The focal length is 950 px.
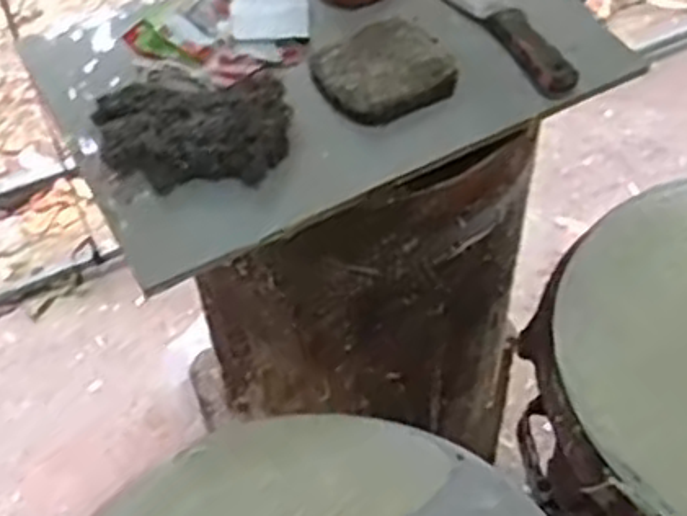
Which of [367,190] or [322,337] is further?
[322,337]

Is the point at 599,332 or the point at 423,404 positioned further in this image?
the point at 423,404

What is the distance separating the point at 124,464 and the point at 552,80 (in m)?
1.101

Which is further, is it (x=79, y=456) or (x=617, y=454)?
(x=79, y=456)

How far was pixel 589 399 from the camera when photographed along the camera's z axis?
2.413ft

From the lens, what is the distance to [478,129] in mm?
800

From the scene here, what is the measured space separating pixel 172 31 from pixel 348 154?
0.224 meters

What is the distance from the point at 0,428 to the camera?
1680mm

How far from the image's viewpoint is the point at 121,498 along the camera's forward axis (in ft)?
2.241

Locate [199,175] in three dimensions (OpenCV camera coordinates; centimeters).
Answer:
(-11.6, -6.7, 77.0)

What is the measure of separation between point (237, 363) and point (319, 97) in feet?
1.243

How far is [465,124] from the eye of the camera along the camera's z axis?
31.78 inches

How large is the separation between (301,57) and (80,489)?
1010 mm

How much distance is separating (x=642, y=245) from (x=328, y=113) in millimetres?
295

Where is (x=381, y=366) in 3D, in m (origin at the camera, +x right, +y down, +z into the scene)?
(0.038, 0.109, 0.961)

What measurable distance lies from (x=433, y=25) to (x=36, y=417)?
1.139m

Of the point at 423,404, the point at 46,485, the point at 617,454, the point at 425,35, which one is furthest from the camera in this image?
the point at 46,485

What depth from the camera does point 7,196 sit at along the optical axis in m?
2.142

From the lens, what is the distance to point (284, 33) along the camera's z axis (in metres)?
0.887

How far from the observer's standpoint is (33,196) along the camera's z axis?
2.120m

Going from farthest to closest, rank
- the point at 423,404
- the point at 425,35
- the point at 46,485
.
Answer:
the point at 46,485, the point at 423,404, the point at 425,35

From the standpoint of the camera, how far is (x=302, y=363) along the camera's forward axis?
3.222 feet

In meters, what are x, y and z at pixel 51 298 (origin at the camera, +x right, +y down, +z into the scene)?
(-0.564, 0.077, 1.839)
